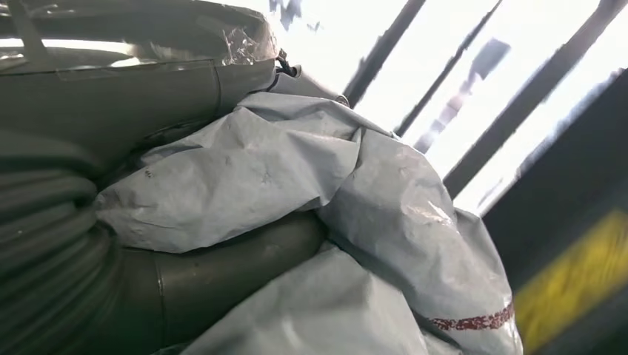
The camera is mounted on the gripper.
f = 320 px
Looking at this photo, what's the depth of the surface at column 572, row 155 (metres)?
0.203m

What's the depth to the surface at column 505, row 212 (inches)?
8.8in

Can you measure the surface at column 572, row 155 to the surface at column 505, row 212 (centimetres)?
5.4cm

